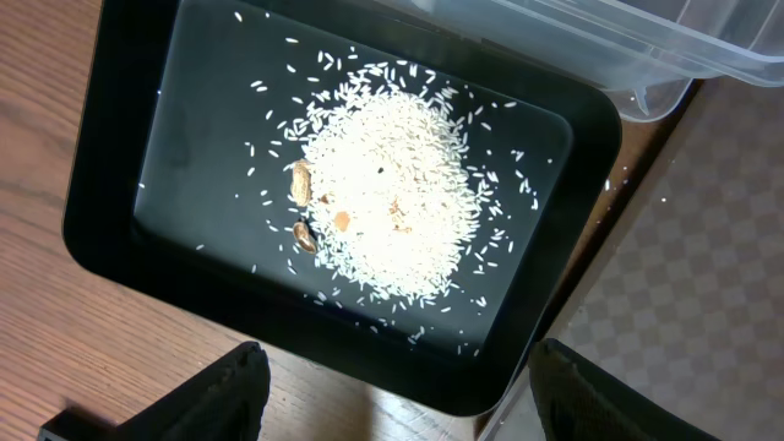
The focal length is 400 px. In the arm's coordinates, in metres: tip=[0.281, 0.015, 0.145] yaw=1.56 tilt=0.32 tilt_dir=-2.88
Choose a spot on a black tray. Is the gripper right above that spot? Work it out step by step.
Black tray: pixel (135, 233)
Where the gripper would land: (415, 239)
Offset right in the image ≈ -0.190 m
Offset up in the image ≈ -0.003 m
Image right, in the arm's axes = (cos(yaw), sin(yaw)) = (cos(1.56), sin(1.56)) = (0.011, 1.000)
Image up, in the arm's axes = (-sin(yaw), cos(yaw)) = (-1.000, 0.011)
Move = offset right × image right + offset up × image up = -0.190 × (0.011, 1.000) + (-0.003) × (-1.000, 0.011) = (0.001, -0.190) m
New position = tip + move = (0.281, 0.015) + (0.001, -0.190) = (0.282, -0.175) m
Length of the move = √(0.001² + (-0.190)²) = 0.190 m
Lined up (within 0.02 m)? 0.190 ≥ 0.02, so no
